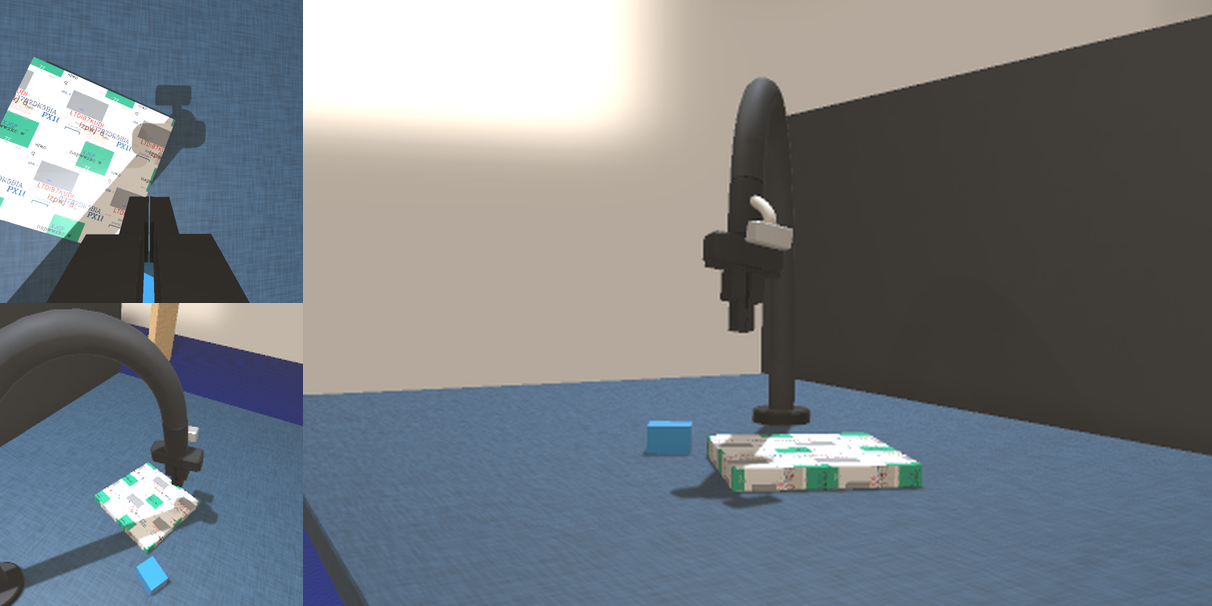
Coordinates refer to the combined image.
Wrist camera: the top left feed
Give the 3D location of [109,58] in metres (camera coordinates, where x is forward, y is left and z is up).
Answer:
(0.258, 0.065, 0.146)

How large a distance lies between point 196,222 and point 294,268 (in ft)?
0.702

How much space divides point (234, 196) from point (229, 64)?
0.234 m

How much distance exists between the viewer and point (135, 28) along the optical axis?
0.876 feet

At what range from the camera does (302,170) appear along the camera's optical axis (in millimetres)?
308

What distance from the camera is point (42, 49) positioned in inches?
9.54

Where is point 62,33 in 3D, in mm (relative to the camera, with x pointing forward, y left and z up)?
(248, 134, 177)

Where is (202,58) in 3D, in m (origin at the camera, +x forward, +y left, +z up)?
(0.284, -0.089, 0.161)

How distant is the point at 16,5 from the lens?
0.239 m

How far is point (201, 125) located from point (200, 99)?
0.045 meters

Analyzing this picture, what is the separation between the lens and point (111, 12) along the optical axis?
0.859ft

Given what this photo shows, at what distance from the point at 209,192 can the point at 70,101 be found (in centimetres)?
25.4

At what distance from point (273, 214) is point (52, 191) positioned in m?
0.366

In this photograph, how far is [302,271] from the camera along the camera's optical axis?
0.978ft

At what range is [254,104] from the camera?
297mm

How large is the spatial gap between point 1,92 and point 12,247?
21.4 centimetres

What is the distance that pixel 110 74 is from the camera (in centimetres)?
25.7

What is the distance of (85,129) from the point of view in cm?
22.3
